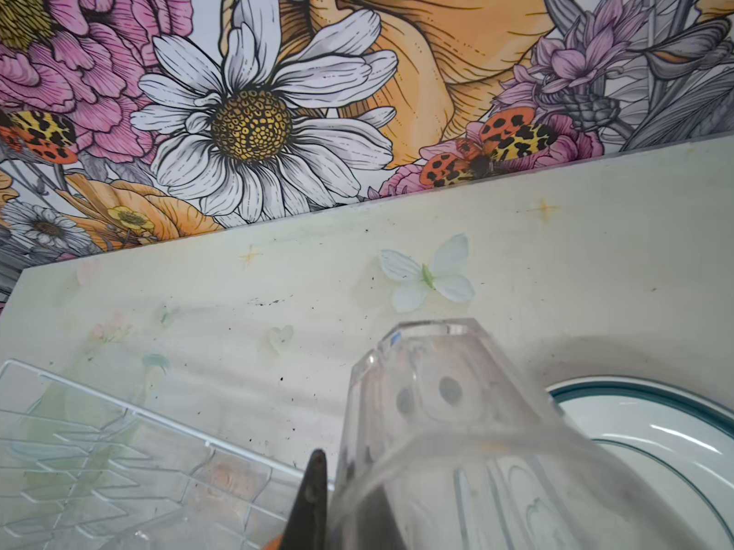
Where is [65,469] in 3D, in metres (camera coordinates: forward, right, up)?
(0.348, -0.386, -0.232)

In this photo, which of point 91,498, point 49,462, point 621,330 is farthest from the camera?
point 49,462

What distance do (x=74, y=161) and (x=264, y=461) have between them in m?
0.433

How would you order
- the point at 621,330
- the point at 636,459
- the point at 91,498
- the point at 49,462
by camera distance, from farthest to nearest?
the point at 49,462
the point at 91,498
the point at 621,330
the point at 636,459

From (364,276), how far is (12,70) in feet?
1.347

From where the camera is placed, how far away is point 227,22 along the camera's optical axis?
0.880 feet

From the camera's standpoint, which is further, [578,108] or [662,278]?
[578,108]

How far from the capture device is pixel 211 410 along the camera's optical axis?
1.124ft

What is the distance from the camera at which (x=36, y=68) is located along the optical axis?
0.945 ft

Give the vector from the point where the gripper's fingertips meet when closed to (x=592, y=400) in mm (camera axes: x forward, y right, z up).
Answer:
(146, 174, -32)

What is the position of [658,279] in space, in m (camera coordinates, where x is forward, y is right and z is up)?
(0.311, 0.268, -0.005)

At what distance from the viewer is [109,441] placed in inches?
13.82

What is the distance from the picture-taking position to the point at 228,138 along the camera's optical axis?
0.361 meters

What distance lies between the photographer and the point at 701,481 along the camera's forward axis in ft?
0.702

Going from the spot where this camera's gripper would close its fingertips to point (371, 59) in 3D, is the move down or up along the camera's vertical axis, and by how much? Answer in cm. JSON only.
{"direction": "up", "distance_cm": 24.3}

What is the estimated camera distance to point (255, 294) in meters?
0.403

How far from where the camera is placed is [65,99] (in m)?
0.312

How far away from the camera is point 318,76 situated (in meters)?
0.309

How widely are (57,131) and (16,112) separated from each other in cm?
3.5

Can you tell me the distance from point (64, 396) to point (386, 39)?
23.19 inches

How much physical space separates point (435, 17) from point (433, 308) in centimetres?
24.7

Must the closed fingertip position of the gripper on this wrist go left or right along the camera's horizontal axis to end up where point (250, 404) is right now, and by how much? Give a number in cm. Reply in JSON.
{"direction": "left", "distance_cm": 12.6}

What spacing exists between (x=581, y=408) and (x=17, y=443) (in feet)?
2.230

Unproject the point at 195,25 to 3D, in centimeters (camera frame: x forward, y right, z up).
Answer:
(26.8, -15.1, 20.4)

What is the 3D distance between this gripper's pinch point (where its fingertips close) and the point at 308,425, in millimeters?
247

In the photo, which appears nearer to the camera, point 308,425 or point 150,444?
point 308,425

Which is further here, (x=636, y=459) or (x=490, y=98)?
(x=490, y=98)
